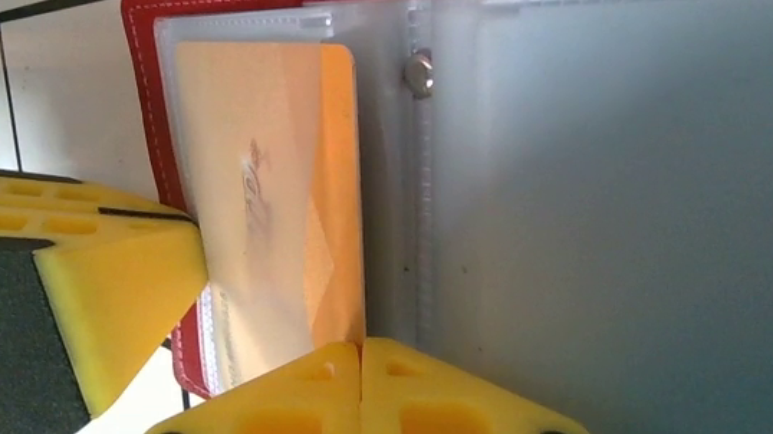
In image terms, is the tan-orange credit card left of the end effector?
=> Yes
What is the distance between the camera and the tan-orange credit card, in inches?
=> 4.0
